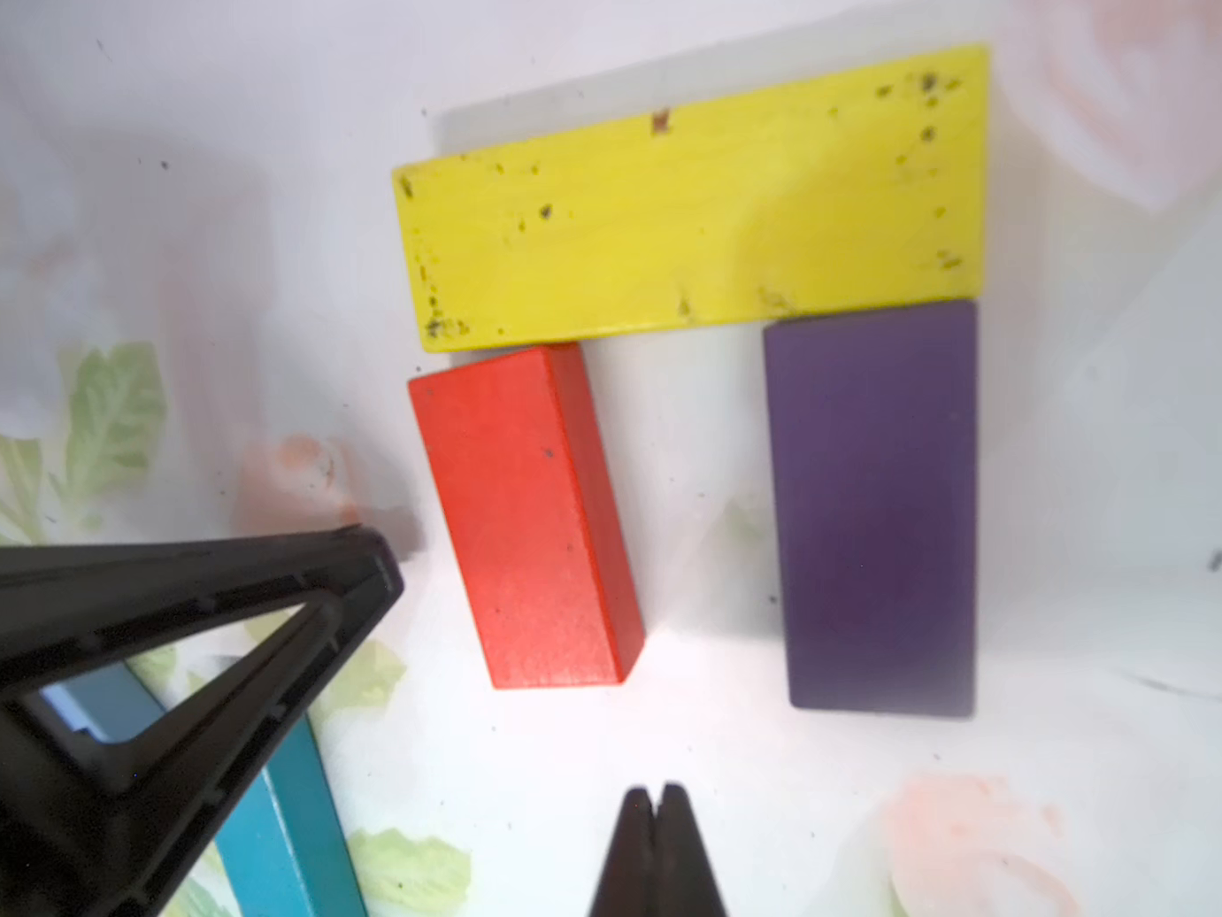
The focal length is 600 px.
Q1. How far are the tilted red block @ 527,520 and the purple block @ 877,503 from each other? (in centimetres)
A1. Somewhere around 5.8 cm.

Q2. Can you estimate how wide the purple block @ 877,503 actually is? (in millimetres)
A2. 28 mm or so.

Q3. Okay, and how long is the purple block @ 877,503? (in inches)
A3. It's 2.3 in long.

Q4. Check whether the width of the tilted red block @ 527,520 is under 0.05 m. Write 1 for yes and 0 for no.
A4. 1

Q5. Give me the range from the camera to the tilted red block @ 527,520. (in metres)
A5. It's 0.106 m away.

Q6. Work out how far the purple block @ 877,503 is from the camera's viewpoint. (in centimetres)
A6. 8.8 cm from the camera.

